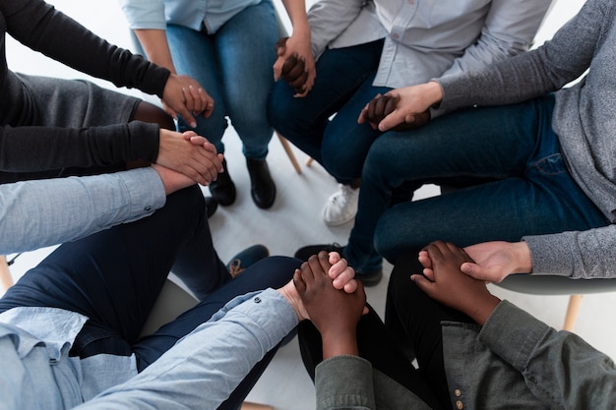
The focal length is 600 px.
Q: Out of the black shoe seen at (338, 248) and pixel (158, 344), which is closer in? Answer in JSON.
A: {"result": "pixel (158, 344)"}
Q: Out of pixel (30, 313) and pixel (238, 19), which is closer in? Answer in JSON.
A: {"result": "pixel (30, 313)"}
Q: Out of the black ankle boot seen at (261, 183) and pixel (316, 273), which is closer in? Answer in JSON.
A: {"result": "pixel (316, 273)"}
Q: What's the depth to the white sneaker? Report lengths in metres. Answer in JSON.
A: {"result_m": 1.97}
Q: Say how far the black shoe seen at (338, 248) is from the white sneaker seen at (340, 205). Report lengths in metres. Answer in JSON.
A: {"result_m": 0.18}
